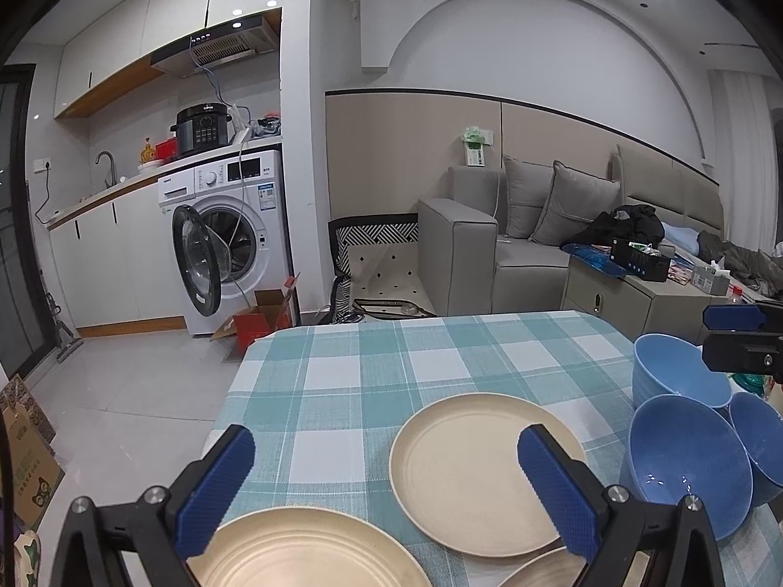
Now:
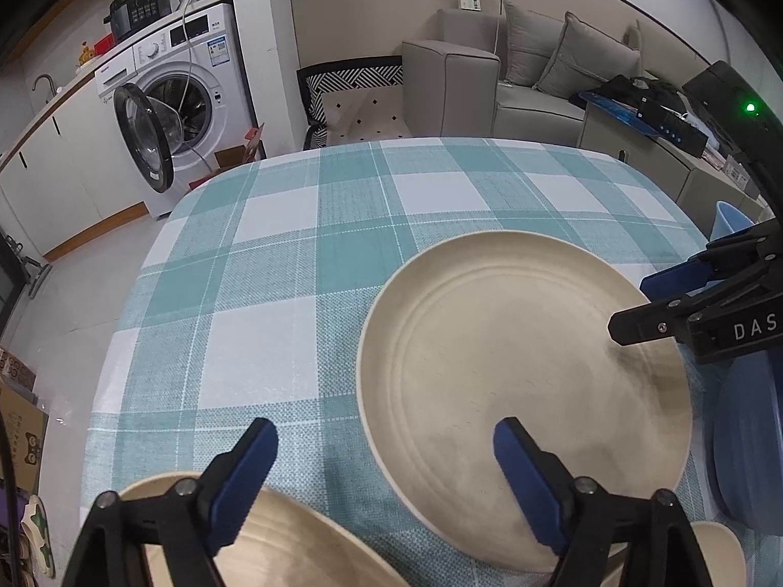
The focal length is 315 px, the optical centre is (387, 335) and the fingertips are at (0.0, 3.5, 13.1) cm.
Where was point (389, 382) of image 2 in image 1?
[405, 473]
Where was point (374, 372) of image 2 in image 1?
[397, 467]
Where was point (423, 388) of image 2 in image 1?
[423, 477]
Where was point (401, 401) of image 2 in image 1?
[414, 483]
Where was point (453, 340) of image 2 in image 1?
[439, 454]
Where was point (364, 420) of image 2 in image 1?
[394, 491]
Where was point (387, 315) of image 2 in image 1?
[405, 440]
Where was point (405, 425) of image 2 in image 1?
[413, 493]
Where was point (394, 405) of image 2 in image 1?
[410, 485]
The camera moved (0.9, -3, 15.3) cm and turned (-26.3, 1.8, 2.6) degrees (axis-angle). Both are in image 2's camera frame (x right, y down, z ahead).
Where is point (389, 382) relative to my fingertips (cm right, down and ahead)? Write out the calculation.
Same point in image 1: (405, 473)
Lens distortion: too large to triangulate
Depth: about 15.4 cm
Right of the camera = (x - centre x) * depth / focal length = (389 - 387) * 15.4 / 315 = 0.1 cm
Down from the camera = (y - centre y) * depth / focal length = (382 - 335) * 15.4 / 315 = 2.3 cm
Offset = (right, down, depth) - fingertips = (0.1, 2.3, 15.4) - (0.0, 3.5, 13.1) = (0.1, -1.2, 2.3) cm
Between the fingers? no
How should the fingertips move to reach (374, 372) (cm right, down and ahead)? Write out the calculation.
Same point in image 1: (397, 467)
Lens distortion: too large to triangulate
Depth: about 14.9 cm
Right of the camera = (x - centre x) * depth / focal length = (374 - 387) * 14.9 / 315 = -0.6 cm
Down from the camera = (y - centre y) * depth / focal length = (372 - 335) * 14.9 / 315 = 1.8 cm
Offset = (right, down, depth) - fingertips = (-0.6, 1.8, 14.9) - (0.0, 3.5, 13.1) = (-0.6, -1.7, 1.8) cm
Between the fingers? no
